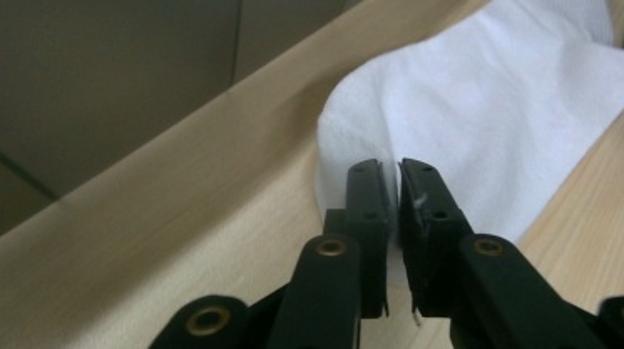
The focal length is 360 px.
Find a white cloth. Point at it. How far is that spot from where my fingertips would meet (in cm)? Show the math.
Where the fingertips would meet: pixel (385, 191), depth ≈ 11.4 cm
White cloth: pixel (491, 102), depth ≈ 15.9 cm
Forward = object depth − fingertip depth = 15.9 − 11.4 = 4.5 cm
Right of the fingertips ≈ 5.0 cm
Down from the fingertips ≈ -3.6 cm
Straight-line distance = √(forward² + right² + down²) = √(4.5² + 5.0² + (-3.6)²) = 7.6 cm
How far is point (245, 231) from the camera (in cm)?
11.1
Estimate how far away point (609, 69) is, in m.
0.183
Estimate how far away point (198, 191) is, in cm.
11.1
